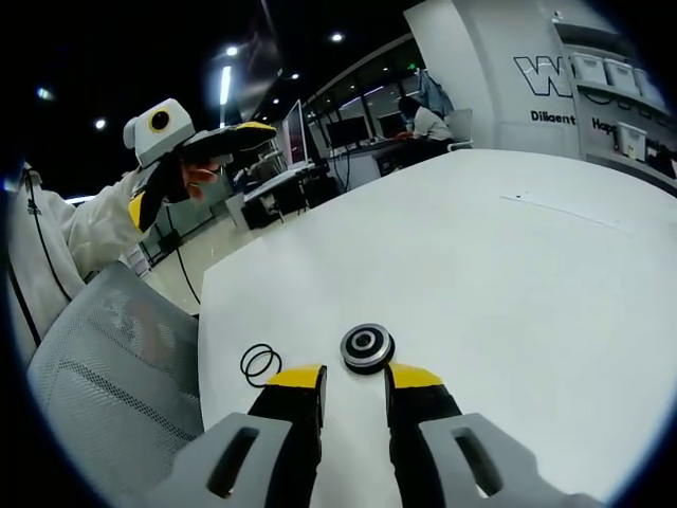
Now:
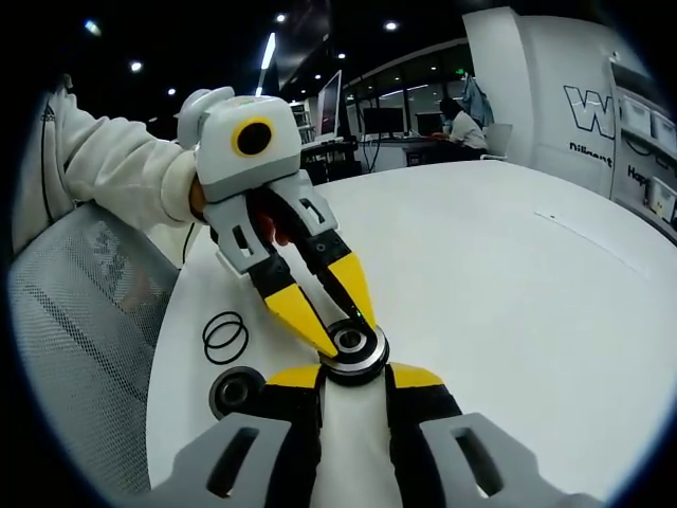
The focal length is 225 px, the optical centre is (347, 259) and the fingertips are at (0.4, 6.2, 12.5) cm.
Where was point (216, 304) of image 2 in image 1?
[245, 338]
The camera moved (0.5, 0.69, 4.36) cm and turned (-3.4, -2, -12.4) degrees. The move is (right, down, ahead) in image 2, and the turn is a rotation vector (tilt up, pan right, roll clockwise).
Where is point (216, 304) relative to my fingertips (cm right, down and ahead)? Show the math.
Match in image 1: (245, 338)
Lens distortion: too large to triangulate
Estimated depth ≈ 20.0 cm
Right of the camera ≈ -13.6 cm
Down from the camera ≈ 4.6 cm
Offset = (right, down, depth) - fingertips = (-13.6, 4.6, 20.0) - (0.4, 6.2, 12.5) = (-14.0, -1.6, 7.5) cm
Between the fingers? no
